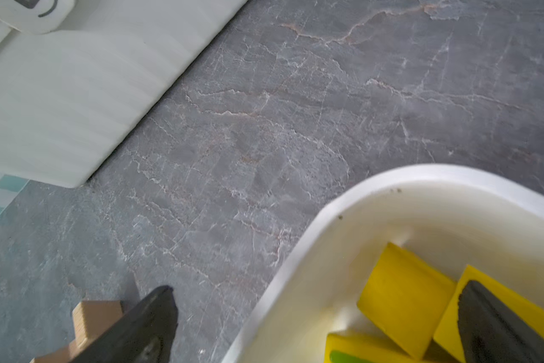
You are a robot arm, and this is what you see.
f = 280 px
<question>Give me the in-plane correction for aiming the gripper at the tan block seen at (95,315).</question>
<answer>Left: 15.7 centimetres, then down: 10.5 centimetres</answer>
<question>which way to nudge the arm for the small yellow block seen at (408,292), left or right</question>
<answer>Right</answer>
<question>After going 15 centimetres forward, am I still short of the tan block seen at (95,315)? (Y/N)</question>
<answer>N</answer>
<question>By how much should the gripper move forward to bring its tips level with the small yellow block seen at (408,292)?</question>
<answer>About 1.8 centimetres</answer>
